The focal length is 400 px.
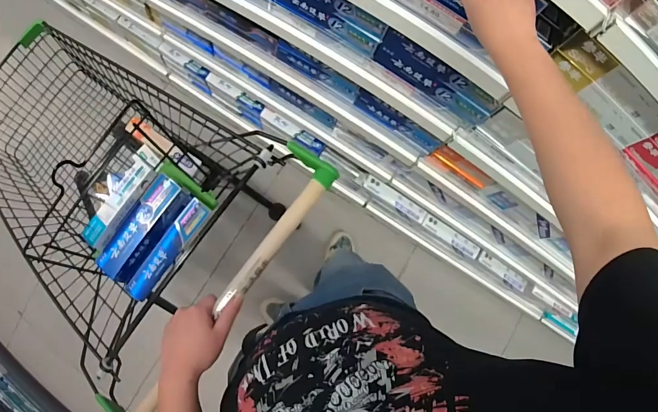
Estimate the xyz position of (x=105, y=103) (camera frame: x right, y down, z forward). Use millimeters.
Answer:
(-650, -283, 991)

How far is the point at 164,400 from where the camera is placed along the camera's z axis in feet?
1.441

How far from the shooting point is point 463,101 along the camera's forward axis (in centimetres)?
66.4

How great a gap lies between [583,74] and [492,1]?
7.18 inches

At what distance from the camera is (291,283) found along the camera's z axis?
141.3cm

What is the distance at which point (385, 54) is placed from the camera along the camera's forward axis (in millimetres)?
669

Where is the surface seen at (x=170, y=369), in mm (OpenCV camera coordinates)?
(-205, 216, 459)

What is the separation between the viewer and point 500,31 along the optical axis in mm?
366

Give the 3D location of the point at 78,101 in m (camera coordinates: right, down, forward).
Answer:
(-0.741, -0.294, 0.971)

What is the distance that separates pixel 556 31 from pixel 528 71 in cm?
16.9

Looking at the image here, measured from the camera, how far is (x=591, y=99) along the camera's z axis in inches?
17.84

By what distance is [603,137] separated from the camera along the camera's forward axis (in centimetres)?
31.1

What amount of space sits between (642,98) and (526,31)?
20.8cm

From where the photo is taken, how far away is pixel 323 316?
472 mm

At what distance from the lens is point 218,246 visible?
1390mm
